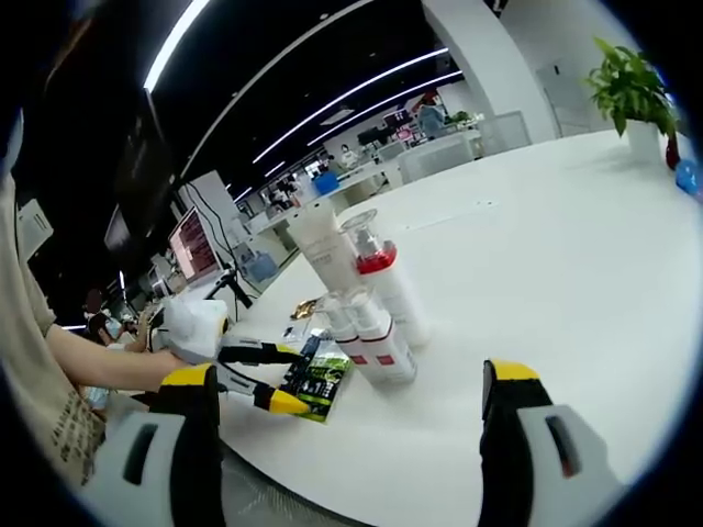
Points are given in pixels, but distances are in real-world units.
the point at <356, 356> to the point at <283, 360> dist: 14.5 centimeters
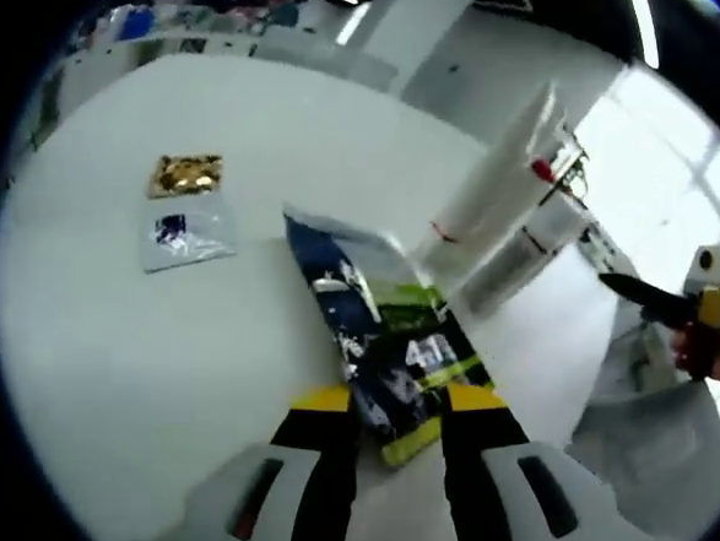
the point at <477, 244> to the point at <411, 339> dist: 11.4 centimeters
